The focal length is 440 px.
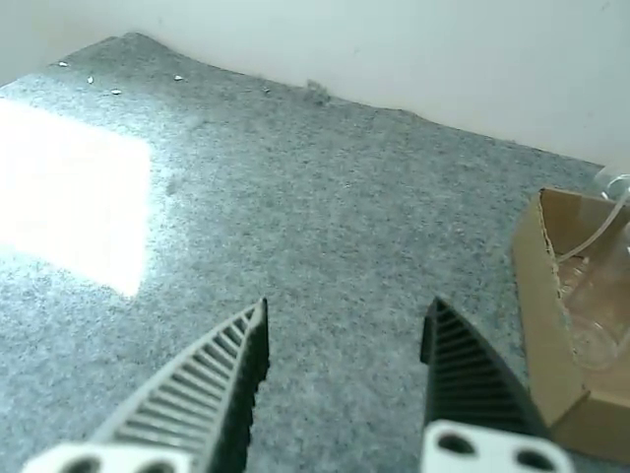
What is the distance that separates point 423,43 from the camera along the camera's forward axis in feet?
1.208

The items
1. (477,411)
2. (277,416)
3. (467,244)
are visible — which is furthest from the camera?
(467,244)

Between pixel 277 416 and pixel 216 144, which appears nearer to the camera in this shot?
pixel 277 416

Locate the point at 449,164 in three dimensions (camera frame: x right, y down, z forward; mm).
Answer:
(105, -60, 349)

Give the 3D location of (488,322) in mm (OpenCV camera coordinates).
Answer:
(99, 47, 254)

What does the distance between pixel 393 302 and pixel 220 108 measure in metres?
0.232

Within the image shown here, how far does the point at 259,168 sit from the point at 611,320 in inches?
9.76

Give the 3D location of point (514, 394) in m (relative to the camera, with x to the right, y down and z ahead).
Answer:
(0.042, 0.033, 0.094)

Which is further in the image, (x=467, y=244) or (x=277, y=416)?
(x=467, y=244)

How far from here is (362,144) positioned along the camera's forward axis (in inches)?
14.18

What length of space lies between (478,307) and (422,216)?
7.6cm

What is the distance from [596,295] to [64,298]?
0.309 m

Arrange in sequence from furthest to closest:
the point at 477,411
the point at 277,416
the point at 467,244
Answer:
the point at 467,244, the point at 277,416, the point at 477,411

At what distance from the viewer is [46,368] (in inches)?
8.67

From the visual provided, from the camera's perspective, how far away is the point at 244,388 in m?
0.098

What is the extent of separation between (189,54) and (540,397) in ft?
1.398

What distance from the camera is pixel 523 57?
34.9cm

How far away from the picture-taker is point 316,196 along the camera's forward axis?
0.315 meters

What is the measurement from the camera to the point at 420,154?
356 millimetres

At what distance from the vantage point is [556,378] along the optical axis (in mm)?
201

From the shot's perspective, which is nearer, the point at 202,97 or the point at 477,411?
the point at 477,411

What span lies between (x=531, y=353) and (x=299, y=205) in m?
0.167

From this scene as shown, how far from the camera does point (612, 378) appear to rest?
23.6 cm
